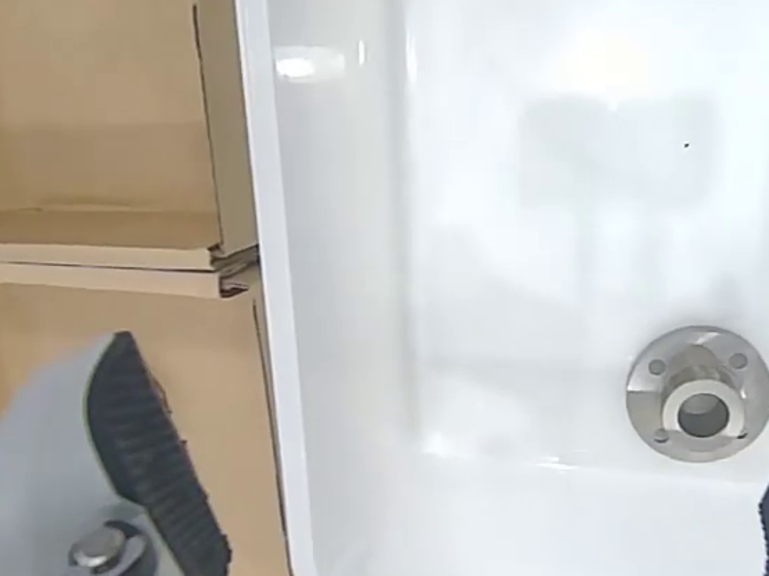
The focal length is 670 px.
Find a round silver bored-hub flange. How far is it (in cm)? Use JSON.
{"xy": [700, 389], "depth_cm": 24.1}
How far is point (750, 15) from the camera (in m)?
0.22
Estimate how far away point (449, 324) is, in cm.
27.6
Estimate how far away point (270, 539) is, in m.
0.33
